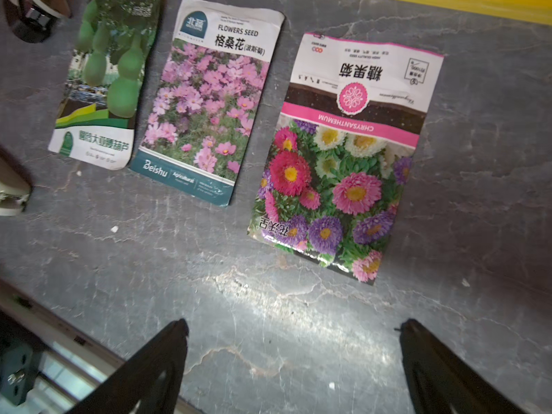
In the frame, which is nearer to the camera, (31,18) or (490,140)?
(490,140)

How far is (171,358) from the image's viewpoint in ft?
0.290

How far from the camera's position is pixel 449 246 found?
163mm

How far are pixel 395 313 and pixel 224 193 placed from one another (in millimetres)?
169

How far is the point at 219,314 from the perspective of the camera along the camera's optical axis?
21.9cm

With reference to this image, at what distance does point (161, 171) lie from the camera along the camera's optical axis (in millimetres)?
235

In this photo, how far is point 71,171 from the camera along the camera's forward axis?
28.0 centimetres

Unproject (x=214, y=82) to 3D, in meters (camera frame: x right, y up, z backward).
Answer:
(-0.058, 0.109, -0.221)

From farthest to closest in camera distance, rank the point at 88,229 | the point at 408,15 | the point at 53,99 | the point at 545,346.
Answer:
the point at 53,99, the point at 88,229, the point at 408,15, the point at 545,346

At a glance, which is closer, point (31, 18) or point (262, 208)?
point (262, 208)

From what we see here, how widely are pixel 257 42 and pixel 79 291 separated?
0.308 m

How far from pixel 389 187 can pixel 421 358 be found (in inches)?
4.77

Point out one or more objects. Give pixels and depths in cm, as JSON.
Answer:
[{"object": "table chrysanthemum packet", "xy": [346, 160], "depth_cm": 18.5}]

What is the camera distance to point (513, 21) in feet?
0.499

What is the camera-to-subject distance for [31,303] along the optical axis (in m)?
0.296

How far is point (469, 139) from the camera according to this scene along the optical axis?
16.0 cm

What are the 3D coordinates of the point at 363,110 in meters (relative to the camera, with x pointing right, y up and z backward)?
(0.071, 0.073, -0.182)

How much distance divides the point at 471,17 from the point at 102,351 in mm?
440
